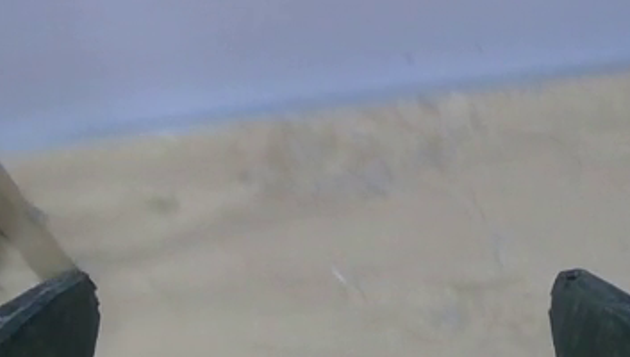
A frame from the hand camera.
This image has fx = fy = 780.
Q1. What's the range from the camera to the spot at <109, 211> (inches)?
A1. 20

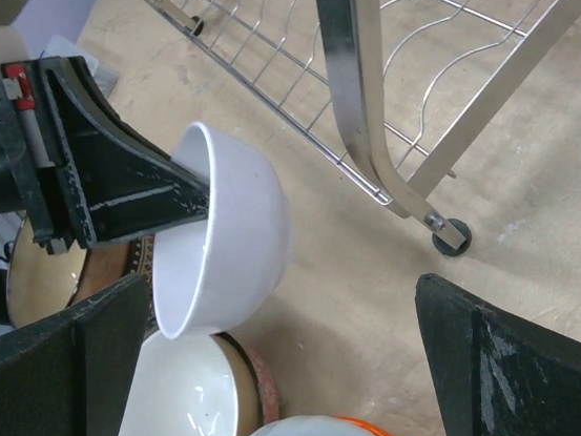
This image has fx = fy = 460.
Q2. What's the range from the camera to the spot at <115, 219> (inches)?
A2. 10

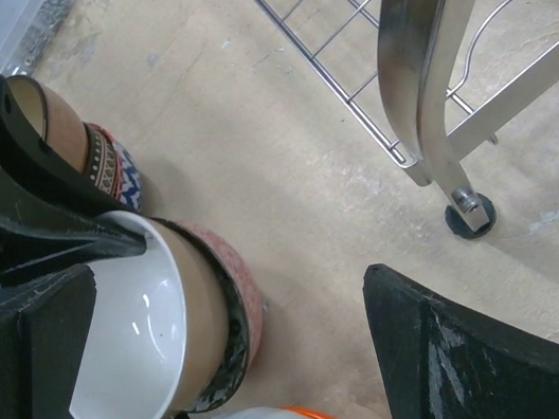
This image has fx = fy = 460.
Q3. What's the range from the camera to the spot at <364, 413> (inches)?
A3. 10

